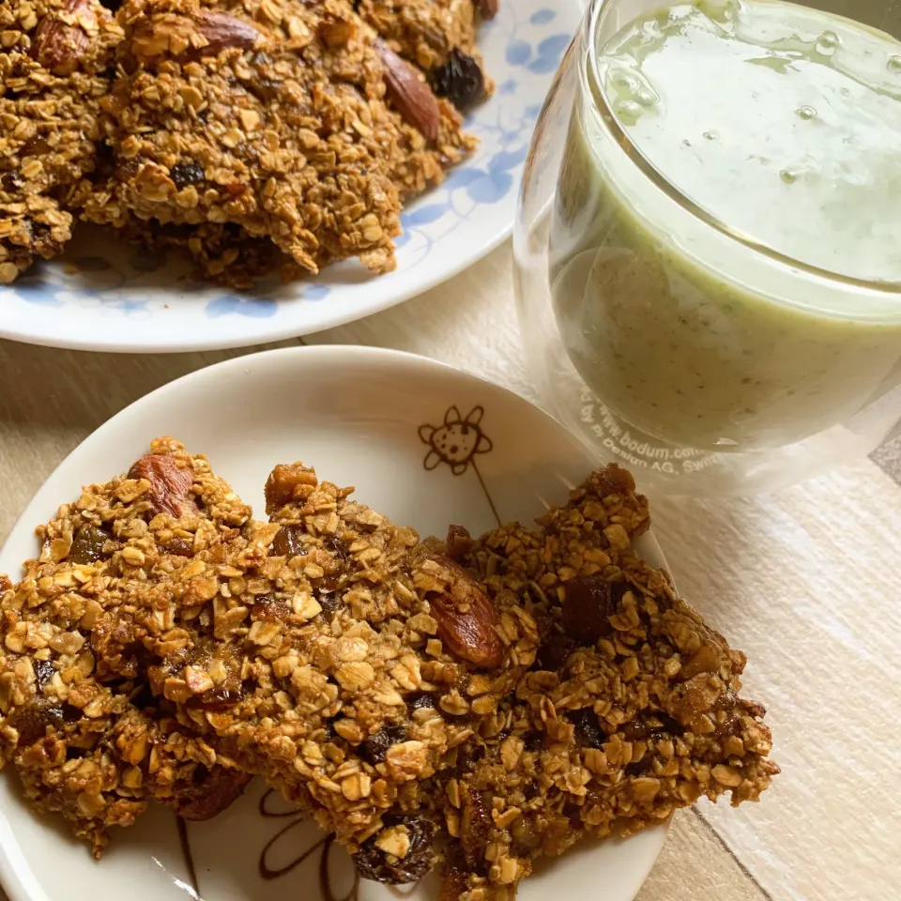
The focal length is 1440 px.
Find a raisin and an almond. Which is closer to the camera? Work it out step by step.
Raisin: at (405, 864), depth: about 24.2 cm
Almond: at (191, 36), depth: about 30.5 cm
Compare the depths: 24.2 < 30.5
Answer: raisin
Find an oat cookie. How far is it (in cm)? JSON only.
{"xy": [342, 659], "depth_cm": 24.4}
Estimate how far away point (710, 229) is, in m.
0.242
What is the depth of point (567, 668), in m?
0.257
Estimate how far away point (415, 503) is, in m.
0.299
